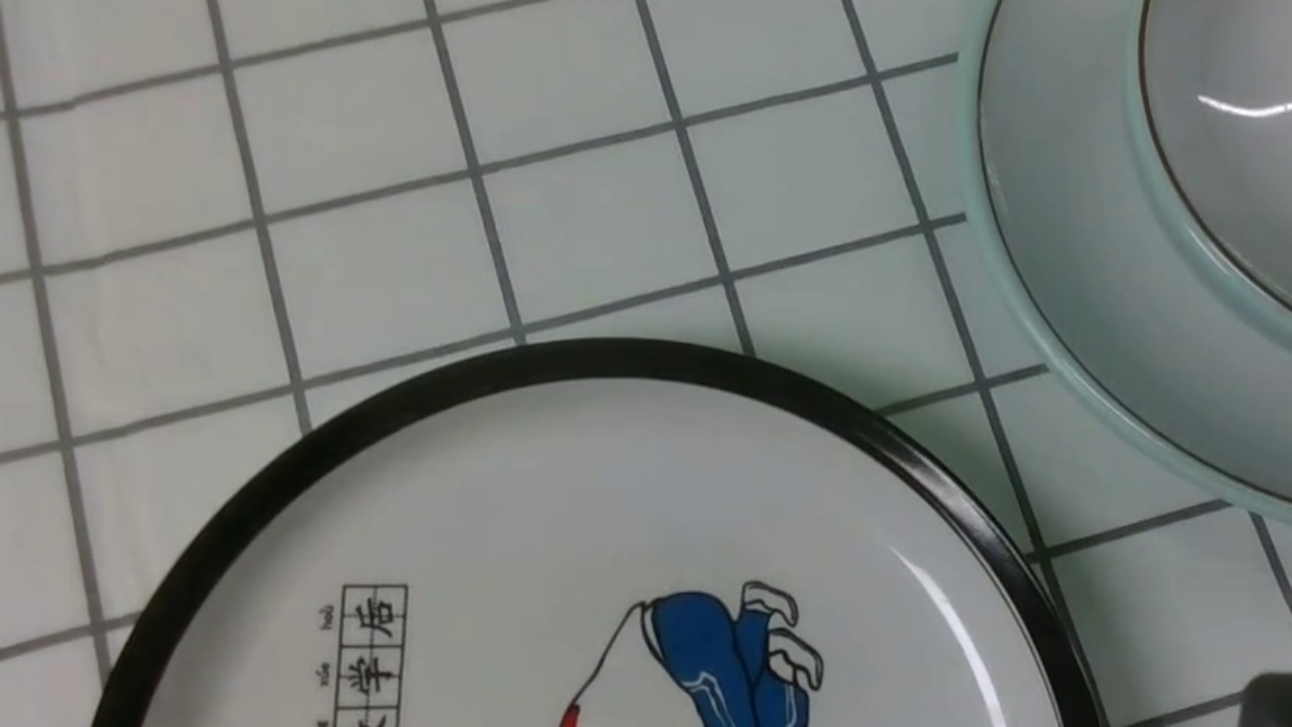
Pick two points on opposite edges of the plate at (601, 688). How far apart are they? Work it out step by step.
Actual size ≈ 17.8 cm
Edge pixels: (122, 654), (1075, 654)
Size in the image = 1075 - 122 = 953 px
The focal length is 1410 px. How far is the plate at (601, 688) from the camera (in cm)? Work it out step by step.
Distance from the camera = focal length · actual size / size in the image = 1410 · 17.8 / 953 = 26.3 cm
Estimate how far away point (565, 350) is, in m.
0.28
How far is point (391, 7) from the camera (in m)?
0.33
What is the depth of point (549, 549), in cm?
28.6
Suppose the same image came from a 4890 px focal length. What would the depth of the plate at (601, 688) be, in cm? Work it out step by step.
Distance from the camera = focal length · actual size / size in the image = 4890 · 17.8 / 953 = 91.3 cm
